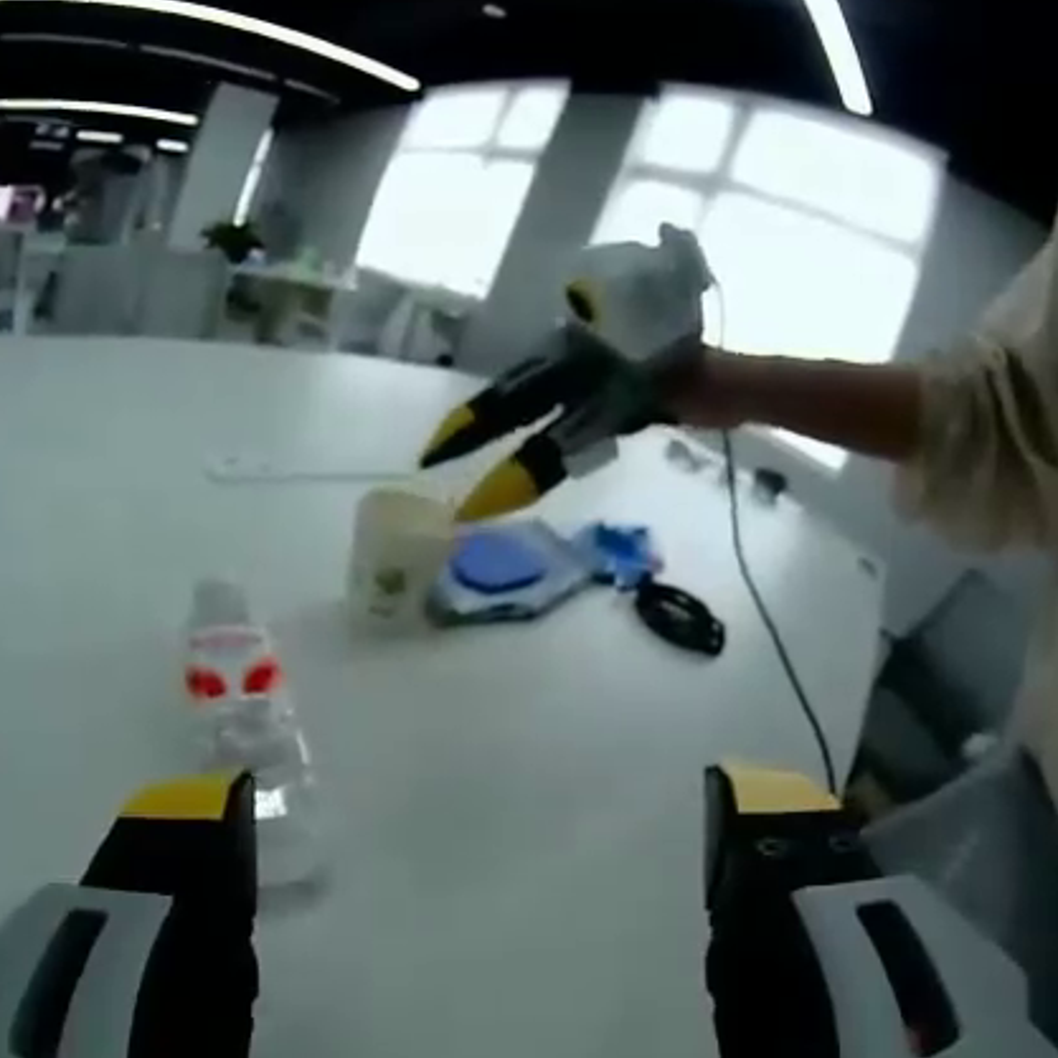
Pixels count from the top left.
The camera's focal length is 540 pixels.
how wide would u say the white paper cup seen at [404, 529] is
Give it in centimeters. Digits only.
Answer:
6.2
depth of the white paper cup seen at [404, 529]
Give it in centimeters. Digits only.
Answer:
33.6
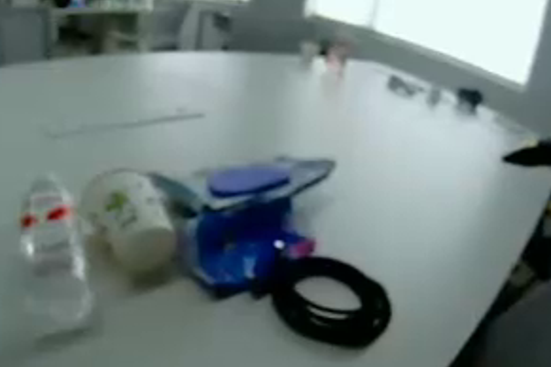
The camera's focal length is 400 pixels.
how wide would u say the paper cup seen at [124, 203] is
Give it in centimeters. Digits only.
Answer:
6.1
depth of the paper cup seen at [124, 203]
Give it in centimeters. Digits only.
Answer:
33.3
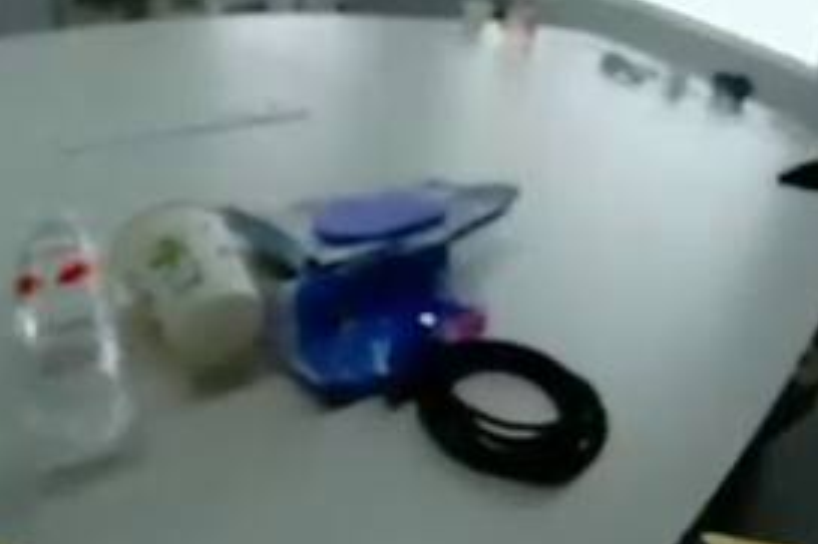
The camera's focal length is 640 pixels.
depth of the paper cup seen at [178, 262]
Give it in centimeters. Digits only.
Answer:
32.7
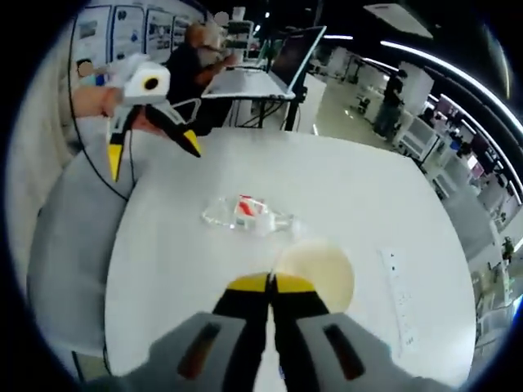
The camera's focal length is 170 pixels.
depth of the bottle seen at [242, 212]
Give it in centimeters. Digits only.
Answer:
27.2
